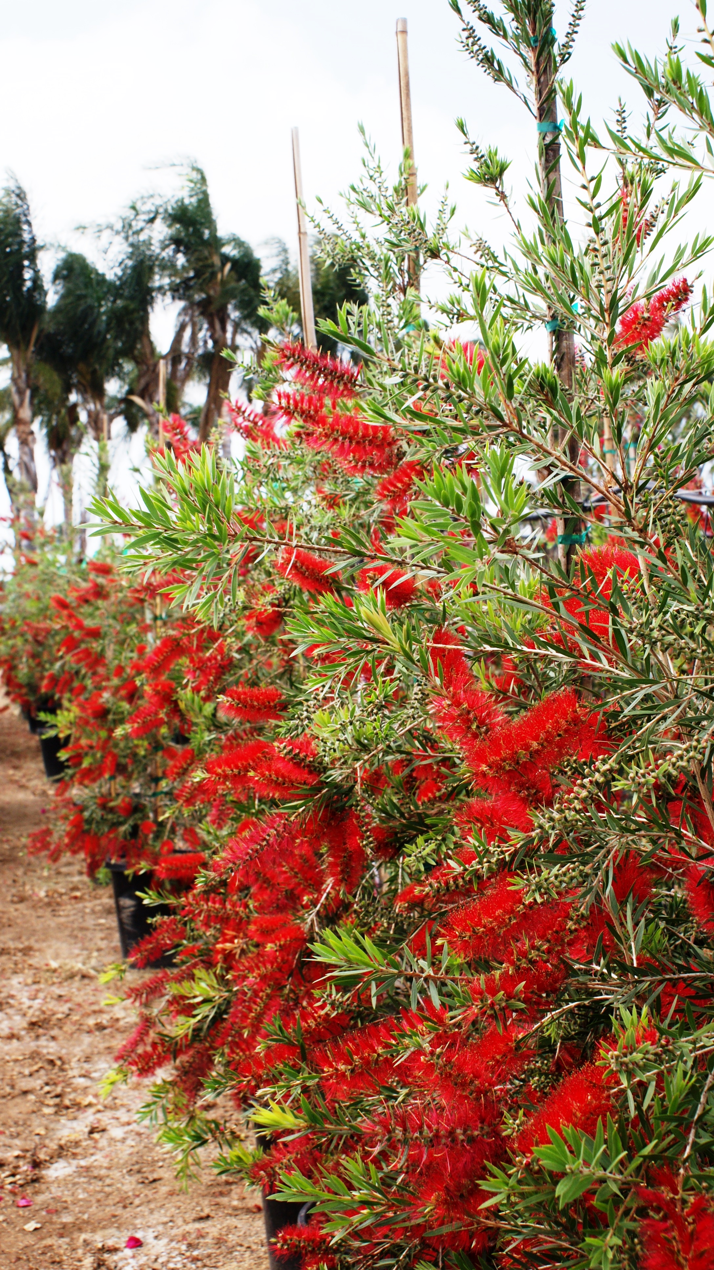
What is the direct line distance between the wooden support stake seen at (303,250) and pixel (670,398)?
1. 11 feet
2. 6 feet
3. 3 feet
2. 6 feet
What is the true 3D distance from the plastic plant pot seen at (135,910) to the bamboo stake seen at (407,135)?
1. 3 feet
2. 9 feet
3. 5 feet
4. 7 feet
2. 9 feet
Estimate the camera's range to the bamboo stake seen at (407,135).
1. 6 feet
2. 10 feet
2. 10 feet
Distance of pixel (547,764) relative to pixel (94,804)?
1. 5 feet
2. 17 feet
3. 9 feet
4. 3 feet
3. 9 feet
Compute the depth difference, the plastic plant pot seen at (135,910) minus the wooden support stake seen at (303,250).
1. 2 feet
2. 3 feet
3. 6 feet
2. 3 feet
